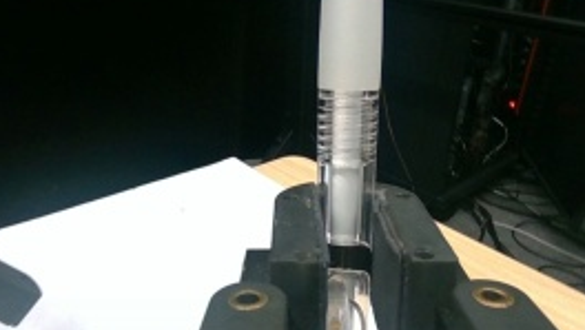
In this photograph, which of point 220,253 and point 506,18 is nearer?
point 220,253

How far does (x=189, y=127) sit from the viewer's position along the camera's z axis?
1199 millimetres

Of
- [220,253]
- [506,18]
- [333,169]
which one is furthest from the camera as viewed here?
[506,18]

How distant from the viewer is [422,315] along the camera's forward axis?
2.93 inches

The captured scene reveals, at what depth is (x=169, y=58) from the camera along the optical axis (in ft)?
3.64

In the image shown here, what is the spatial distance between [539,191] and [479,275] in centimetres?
153.1

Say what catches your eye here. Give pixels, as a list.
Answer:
- clear pen [349,98]

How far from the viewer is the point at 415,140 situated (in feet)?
4.90

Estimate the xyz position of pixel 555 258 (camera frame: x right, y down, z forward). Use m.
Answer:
(0.766, 0.271, 1.368)

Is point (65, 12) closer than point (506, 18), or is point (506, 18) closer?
point (65, 12)

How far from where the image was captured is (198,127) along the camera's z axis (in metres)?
1.22

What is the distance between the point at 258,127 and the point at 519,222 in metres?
0.90

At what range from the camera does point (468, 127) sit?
5.340 ft

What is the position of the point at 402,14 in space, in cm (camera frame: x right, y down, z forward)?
(31.2, -42.5, 138.7)

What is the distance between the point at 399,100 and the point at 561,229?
66.4 cm

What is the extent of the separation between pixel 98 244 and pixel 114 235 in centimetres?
1.5

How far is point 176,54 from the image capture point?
111.9 cm

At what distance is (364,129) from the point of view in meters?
0.10
